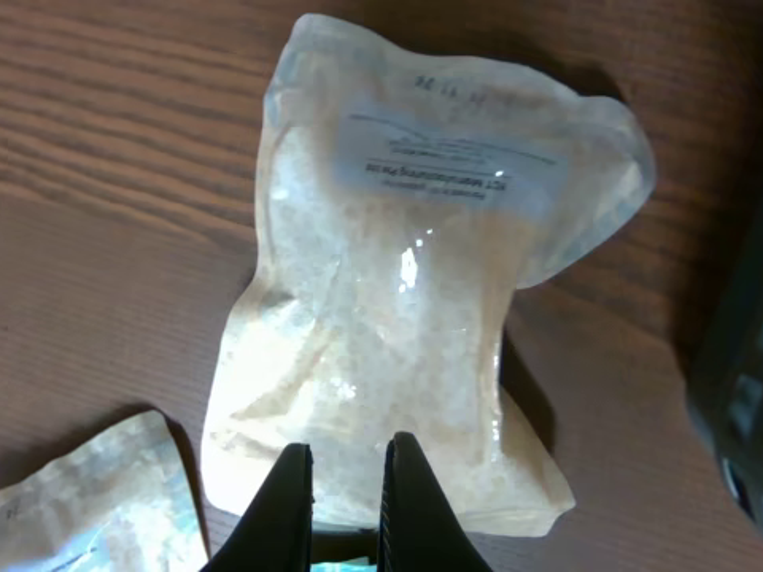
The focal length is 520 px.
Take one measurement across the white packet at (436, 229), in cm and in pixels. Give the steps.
Actual size ≈ 18.6 cm
Opposite edges: (362, 527), (480, 58)
Apparent size = √((480 - 362)² + (527 - 58)²) = 484 px
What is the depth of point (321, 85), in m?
0.179
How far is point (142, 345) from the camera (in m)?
0.240
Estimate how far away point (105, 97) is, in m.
0.225
